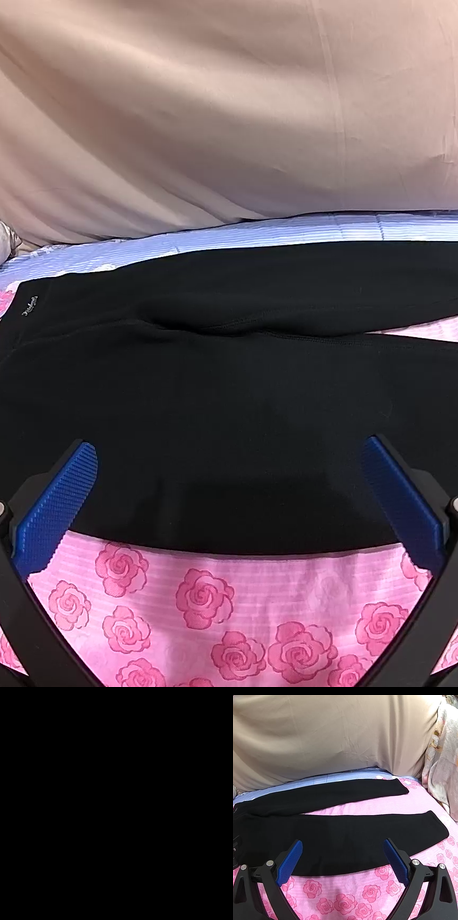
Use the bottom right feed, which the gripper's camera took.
Which lies at a shorter distance from the camera: the point at 252,790 or the point at 313,899?
point at 313,899
Can you tell how far the point at 315,744 is from the camera? Use inches. Digits only.
14
What depth does the camera see the point at 413,771 at? Use inches. Digits only.
19
From the camera's point of view, which is nearer: the point at 345,790 or the point at 403,820?
point at 403,820
How far is it from the point at 313,899 over to the point at 403,820? Use inches. Digits only.
12
